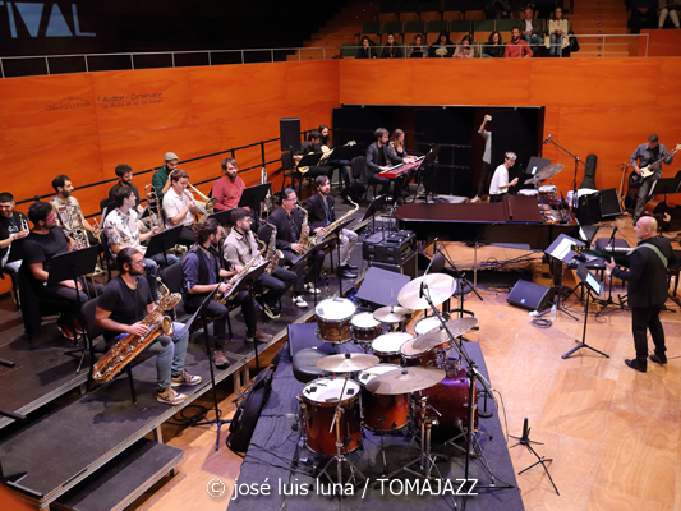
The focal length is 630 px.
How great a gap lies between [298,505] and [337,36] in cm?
1330

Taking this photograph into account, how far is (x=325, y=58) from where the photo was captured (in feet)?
47.3

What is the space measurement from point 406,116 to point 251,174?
479 centimetres

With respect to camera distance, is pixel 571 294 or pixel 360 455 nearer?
pixel 360 455

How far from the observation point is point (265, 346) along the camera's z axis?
21.9ft

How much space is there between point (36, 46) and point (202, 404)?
7080 mm

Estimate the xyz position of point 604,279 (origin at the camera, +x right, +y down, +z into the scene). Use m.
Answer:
(3.83, 0.34, 9.18)

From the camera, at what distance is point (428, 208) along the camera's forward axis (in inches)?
370

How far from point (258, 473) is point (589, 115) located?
10308mm

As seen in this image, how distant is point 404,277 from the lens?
6.95 meters

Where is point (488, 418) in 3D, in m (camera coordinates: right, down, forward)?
(1.28, 1.41, 5.48)

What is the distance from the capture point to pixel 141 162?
32.6 feet

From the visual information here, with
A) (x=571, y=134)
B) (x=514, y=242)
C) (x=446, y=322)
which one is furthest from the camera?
(x=571, y=134)

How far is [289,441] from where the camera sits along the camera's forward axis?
5.24 metres

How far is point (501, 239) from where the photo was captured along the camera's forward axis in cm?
864

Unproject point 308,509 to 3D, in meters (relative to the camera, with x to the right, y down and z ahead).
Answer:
(-0.23, 1.81, 4.52)

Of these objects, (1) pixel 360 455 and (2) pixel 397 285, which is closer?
(1) pixel 360 455

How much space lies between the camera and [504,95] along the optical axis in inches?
504

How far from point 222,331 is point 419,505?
2.90 meters

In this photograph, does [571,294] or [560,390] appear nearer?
[560,390]

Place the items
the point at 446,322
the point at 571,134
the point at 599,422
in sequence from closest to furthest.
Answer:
1. the point at 446,322
2. the point at 599,422
3. the point at 571,134

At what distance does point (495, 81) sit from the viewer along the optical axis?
503 inches

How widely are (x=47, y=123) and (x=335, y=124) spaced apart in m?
7.05
